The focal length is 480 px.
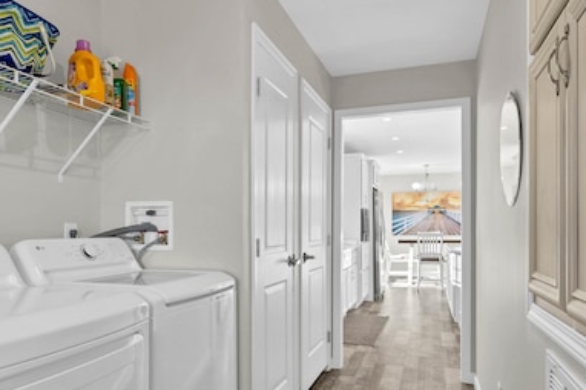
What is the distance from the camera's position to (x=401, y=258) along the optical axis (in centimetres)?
1058

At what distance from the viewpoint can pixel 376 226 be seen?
834 centimetres

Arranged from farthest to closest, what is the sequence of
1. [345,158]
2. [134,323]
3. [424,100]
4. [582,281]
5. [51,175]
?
[345,158] → [424,100] → [51,175] → [134,323] → [582,281]

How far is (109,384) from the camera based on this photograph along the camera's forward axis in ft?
3.71

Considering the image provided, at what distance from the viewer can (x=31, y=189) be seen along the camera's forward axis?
6.17 ft

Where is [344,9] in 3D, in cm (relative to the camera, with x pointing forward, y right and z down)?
(287, 28, -106)

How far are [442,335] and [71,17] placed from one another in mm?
4501

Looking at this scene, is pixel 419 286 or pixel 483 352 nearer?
pixel 483 352

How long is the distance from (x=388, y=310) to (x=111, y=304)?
19.1 ft

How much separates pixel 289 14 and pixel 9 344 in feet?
8.22

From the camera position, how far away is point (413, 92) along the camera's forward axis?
387cm

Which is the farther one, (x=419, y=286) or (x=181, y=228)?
(x=419, y=286)

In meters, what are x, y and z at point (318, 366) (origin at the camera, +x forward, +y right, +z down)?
(3.47, 0.17, 1.25)

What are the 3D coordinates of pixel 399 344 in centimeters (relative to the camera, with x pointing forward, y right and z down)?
(468, 101, 144)

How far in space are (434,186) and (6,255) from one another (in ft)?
37.6

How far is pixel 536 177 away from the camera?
4.94ft

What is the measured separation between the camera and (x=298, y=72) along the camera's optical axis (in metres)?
3.05

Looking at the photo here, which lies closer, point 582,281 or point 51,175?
point 582,281

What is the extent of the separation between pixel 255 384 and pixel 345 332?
312 centimetres

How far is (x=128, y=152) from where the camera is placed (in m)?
2.26

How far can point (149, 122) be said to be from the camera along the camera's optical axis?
2237 millimetres

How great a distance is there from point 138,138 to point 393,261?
9.74 metres

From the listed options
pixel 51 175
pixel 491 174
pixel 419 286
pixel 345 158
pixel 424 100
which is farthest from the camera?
pixel 419 286
